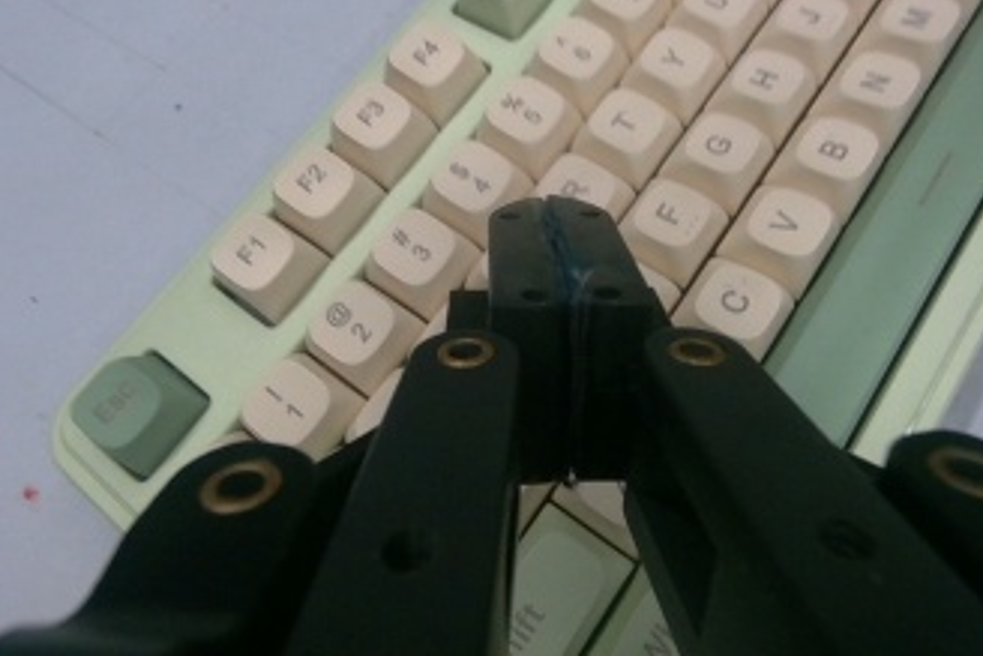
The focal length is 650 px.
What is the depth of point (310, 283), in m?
0.134
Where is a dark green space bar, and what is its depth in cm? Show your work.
Location: (855, 319)
Edges: (887, 165), (972, 214)
Apparent size = sqrt((972 - 887)^2 + (214 - 165)^2) = 98 px
Actual size ≈ 1.7 cm
Distance from the camera = focal length * actual size / apparent size = 650 * 1.7 / 98 = 11.3 cm
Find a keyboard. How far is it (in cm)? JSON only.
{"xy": [816, 100], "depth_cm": 13.7}
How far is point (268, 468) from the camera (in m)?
0.064
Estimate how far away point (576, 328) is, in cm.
8.5
